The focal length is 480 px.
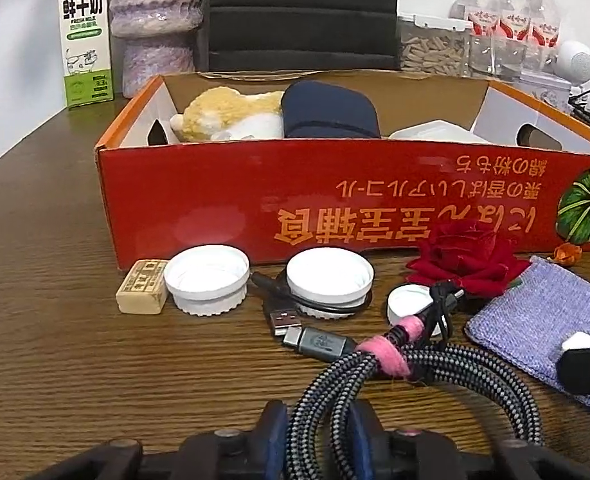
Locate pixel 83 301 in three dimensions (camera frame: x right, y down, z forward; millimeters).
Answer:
(-112, 30, 236)

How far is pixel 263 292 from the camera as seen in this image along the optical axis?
0.235 m

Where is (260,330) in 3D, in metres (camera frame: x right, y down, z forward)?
(-0.016, 0.041, 0.217)

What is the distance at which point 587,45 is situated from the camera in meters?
0.729

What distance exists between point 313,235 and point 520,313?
115 mm

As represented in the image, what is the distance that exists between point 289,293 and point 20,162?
376 mm

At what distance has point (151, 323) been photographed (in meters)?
0.221

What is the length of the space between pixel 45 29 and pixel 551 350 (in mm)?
838

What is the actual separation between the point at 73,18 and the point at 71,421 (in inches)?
24.63

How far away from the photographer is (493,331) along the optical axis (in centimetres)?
20.5

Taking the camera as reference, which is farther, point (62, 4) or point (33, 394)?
point (62, 4)

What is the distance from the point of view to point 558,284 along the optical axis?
24.2cm

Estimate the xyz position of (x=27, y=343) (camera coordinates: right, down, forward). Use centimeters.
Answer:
(-13.2, 4.7, 20.6)

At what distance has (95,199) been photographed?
0.350 m

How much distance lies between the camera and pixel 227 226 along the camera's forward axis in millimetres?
245

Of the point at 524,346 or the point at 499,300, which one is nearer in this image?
the point at 524,346

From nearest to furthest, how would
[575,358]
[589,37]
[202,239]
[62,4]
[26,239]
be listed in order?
[575,358]
[202,239]
[26,239]
[62,4]
[589,37]

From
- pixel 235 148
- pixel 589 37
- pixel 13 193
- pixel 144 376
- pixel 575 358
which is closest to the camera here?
pixel 575 358

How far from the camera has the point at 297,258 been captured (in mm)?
240

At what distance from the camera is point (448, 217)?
0.849ft

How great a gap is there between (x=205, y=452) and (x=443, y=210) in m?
0.205

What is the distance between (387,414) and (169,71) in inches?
23.61

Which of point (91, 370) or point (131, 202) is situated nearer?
point (91, 370)
